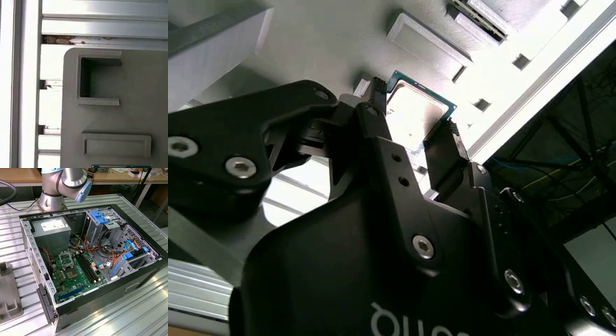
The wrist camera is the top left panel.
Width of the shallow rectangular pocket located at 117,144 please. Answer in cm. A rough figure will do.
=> Side to side, the width of the shallow rectangular pocket located at 117,144 is about 2 cm.
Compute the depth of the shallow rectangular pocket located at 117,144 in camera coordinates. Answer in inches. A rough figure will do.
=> Seen from the camera, the shallow rectangular pocket located at 117,144 lies at a depth of 8 in.
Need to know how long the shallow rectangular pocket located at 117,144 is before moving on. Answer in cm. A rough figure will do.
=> Lengthwise, the shallow rectangular pocket located at 117,144 comes in at around 5 cm.
